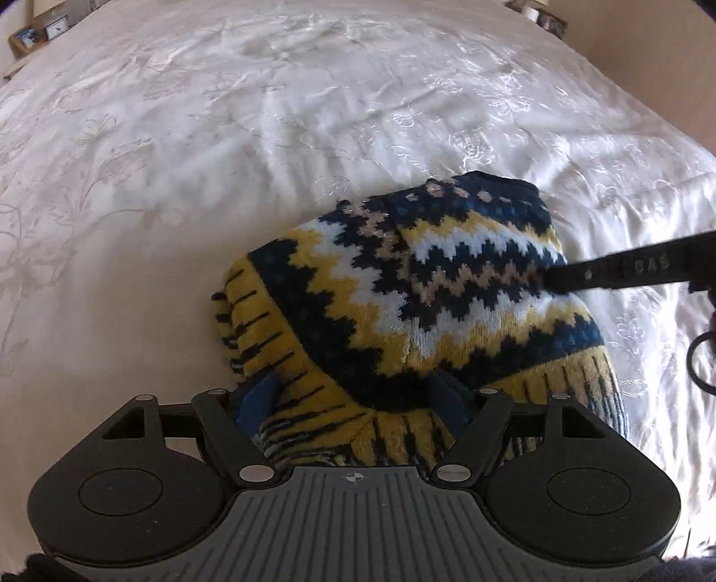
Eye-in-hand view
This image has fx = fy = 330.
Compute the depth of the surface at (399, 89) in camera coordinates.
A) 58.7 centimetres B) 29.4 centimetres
B
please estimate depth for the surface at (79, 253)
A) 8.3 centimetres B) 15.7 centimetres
B
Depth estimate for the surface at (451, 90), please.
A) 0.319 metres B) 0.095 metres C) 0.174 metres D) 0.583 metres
A
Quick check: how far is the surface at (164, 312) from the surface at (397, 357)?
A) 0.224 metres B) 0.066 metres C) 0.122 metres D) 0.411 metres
C
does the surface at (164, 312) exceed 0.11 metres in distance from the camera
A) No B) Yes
B
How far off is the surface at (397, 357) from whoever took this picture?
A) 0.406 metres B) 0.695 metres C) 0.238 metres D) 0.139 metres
D
